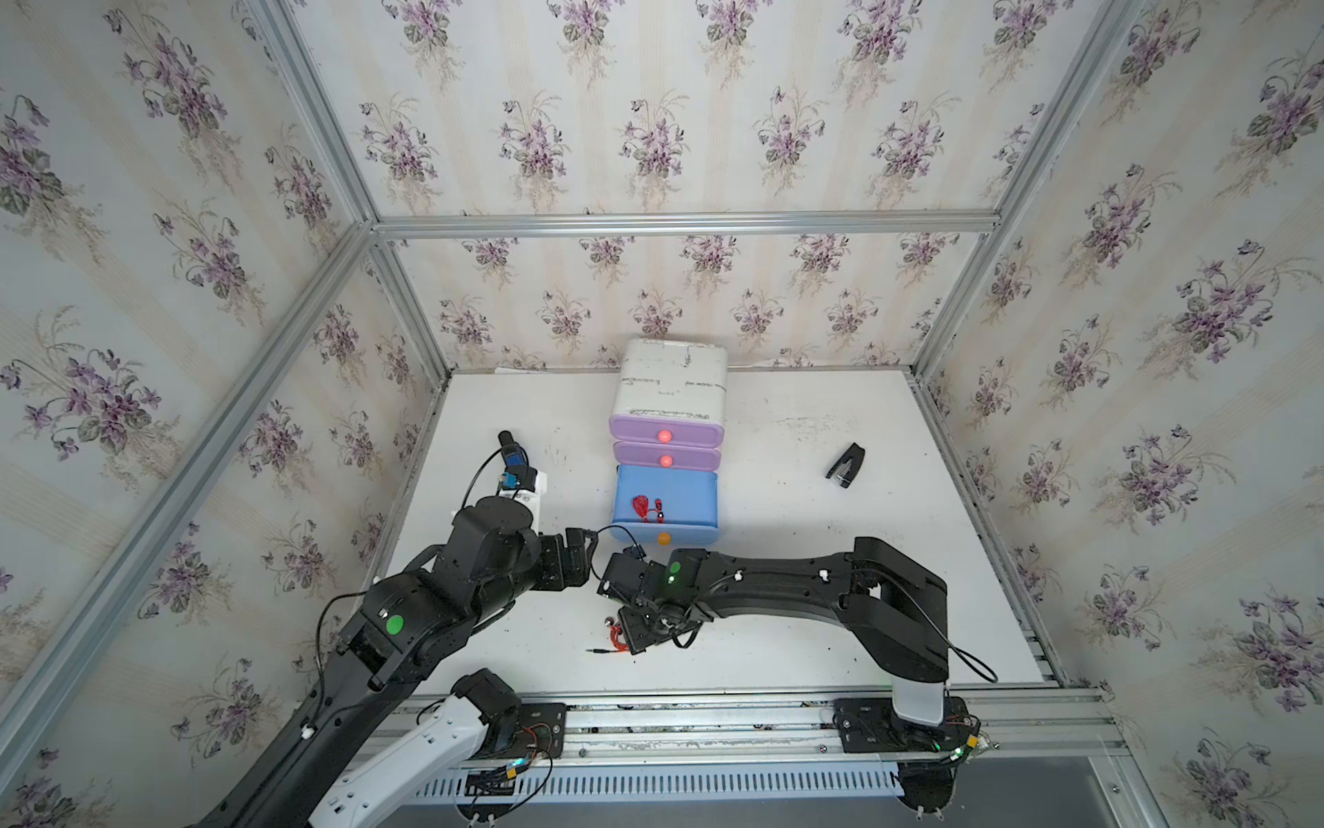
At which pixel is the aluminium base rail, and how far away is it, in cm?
(1038, 727), 76.5 cm
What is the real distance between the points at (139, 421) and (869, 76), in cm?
109.3
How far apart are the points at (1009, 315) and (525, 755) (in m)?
1.14
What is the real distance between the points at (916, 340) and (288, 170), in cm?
128.3
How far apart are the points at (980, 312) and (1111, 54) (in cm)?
45.0
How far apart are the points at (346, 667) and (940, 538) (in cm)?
95.7
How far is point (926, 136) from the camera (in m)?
0.88
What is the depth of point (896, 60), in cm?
79.7
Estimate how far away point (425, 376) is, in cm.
121.0
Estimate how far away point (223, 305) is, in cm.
66.3
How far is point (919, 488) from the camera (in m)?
1.03
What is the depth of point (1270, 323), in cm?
57.4
